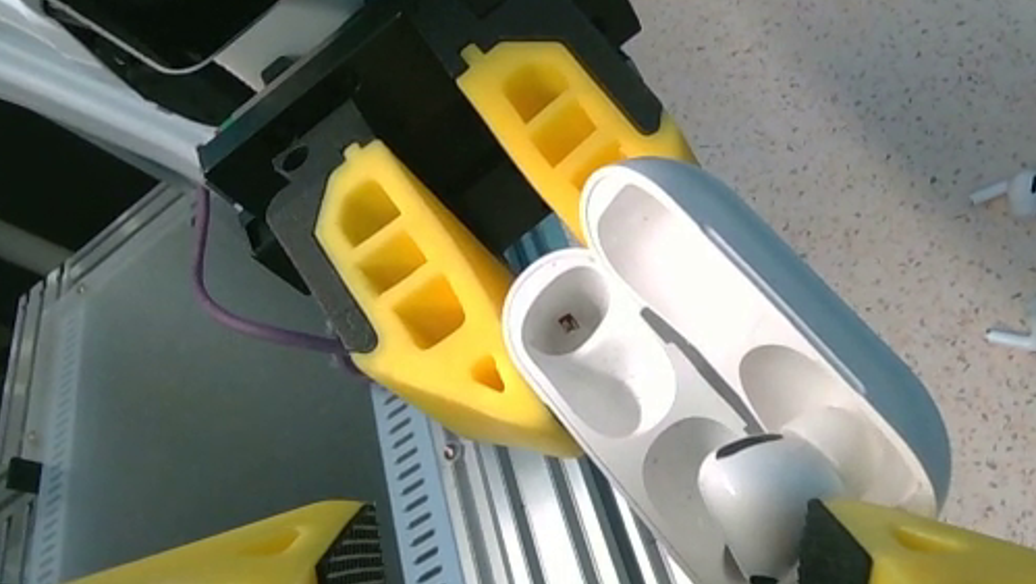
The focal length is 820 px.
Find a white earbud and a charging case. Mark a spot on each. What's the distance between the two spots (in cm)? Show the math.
White earbud: at (762, 481), depth ≈ 9.4 cm
Charging case: at (679, 335), depth ≈ 11.1 cm
Gap in the image plane ≈ 1.7 cm
Depth gap = 11.1 - 9.4 = 1.7 cm
Total distance = √(gap in the image plane² + depth gap²) = √(1.7² + 1.7²) = 2.4 cm
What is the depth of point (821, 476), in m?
0.095
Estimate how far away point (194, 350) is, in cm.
68.7
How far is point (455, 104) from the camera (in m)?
0.174
